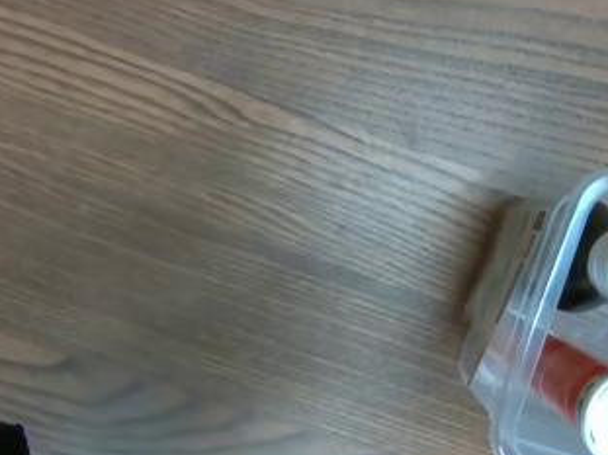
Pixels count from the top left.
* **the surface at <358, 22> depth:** 0.336 meters
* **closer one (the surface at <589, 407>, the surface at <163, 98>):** The surface at <589, 407>
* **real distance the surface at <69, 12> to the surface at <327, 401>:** 0.244 meters
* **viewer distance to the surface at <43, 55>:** 0.330 meters
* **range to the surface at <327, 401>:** 0.345 meters
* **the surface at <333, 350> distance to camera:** 0.343 meters
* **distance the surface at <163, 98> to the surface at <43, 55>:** 0.063 meters
